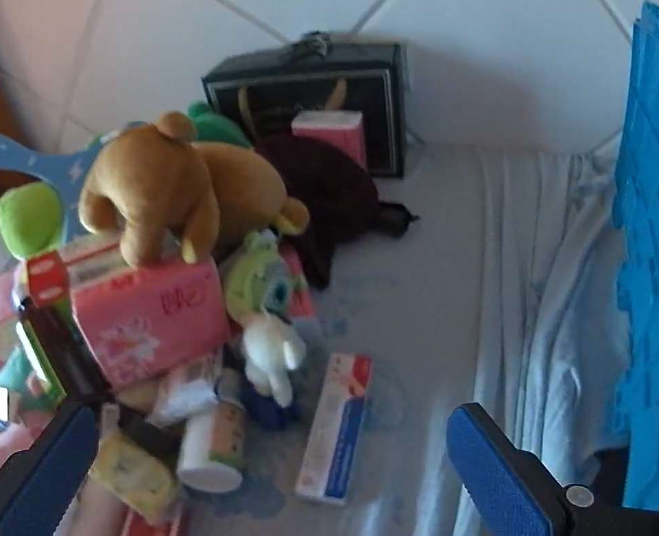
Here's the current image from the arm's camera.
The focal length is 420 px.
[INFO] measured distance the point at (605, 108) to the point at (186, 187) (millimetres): 654
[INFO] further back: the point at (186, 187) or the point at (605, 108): point at (605, 108)
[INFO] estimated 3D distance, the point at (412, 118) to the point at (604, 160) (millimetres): 345
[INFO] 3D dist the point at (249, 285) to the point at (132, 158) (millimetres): 131
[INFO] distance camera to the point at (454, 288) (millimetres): 446
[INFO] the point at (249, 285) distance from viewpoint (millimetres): 325
